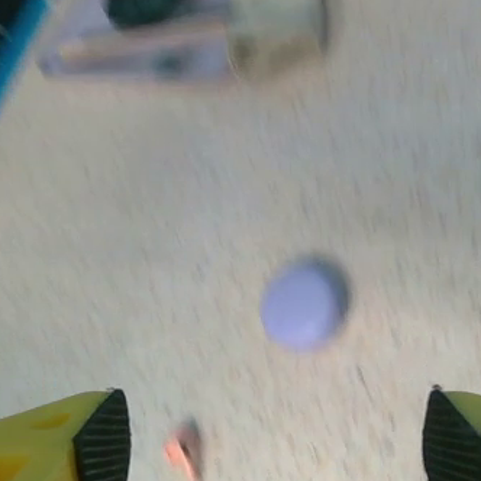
[request] Determine how far the end effector tips are from the rounded purple case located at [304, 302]. Give it in millimetres. Number only.
[reply] 223
